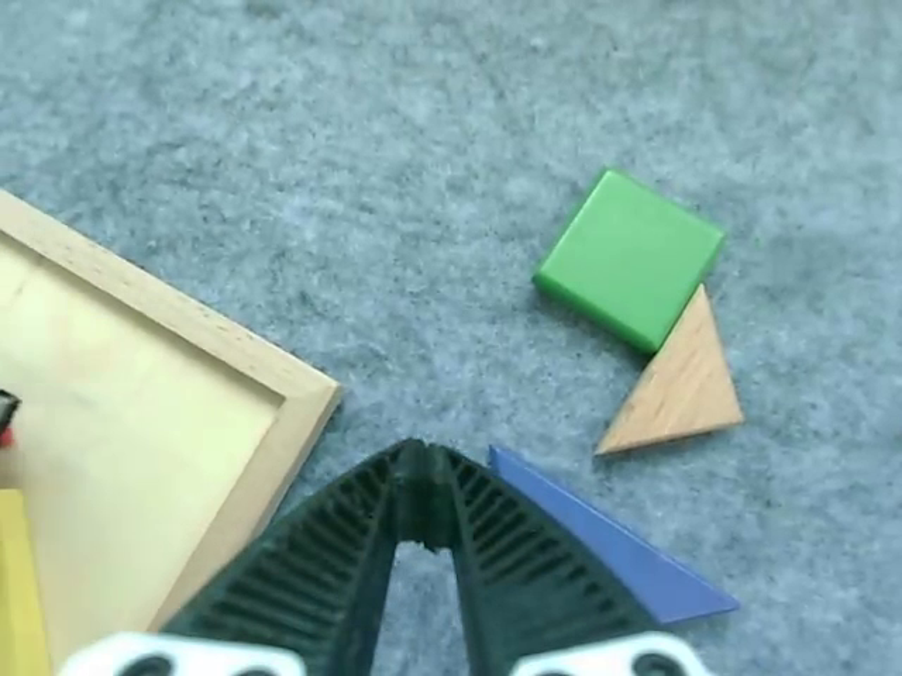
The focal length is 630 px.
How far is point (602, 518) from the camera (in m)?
0.146
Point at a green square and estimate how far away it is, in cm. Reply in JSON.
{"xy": [630, 257], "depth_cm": 15.7}
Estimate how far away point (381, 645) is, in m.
0.151
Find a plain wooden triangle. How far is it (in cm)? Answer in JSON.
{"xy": [680, 385], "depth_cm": 15.1}
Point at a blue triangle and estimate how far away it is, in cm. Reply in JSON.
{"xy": [606, 541], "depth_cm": 14.5}
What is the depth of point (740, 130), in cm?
17.3
